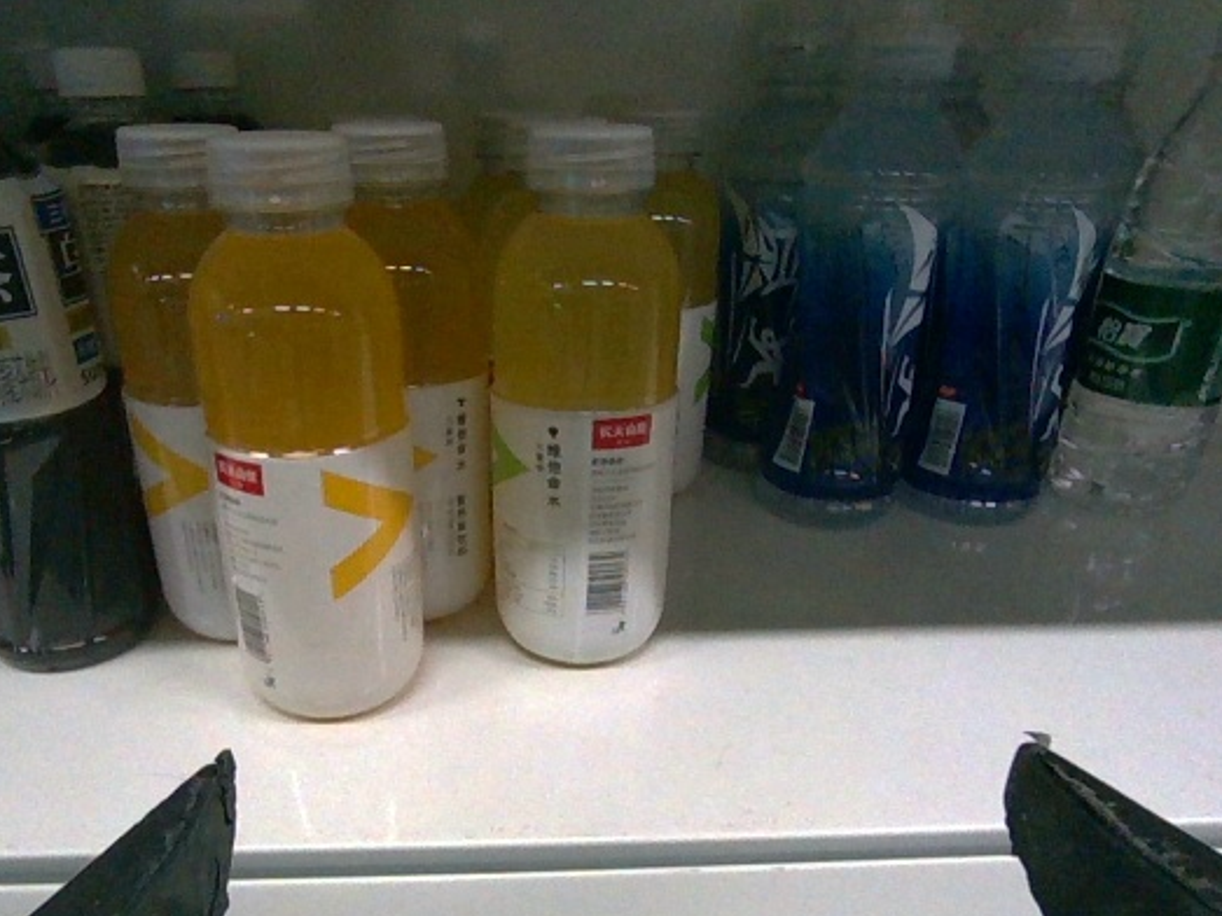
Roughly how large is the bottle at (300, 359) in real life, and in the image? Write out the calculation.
Actual size ≈ 18.3 cm
Edges: (275, 132), (339, 715)
Size in pixels = √((339 - 275)² + (715 - 132)²) = 587 px
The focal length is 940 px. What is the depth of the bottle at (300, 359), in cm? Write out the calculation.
Distance from the camera = focal length · actual size / size in pixels = 940 · 18.3 / 587 = 29.3 cm
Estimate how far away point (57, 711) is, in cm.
32.9
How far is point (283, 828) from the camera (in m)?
0.283
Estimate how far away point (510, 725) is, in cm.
32.6
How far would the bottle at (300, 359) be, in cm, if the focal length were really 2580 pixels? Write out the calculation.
Distance from the camera = focal length · actual size / size in pixels = 2580 · 18.3 / 587 = 80.4 cm
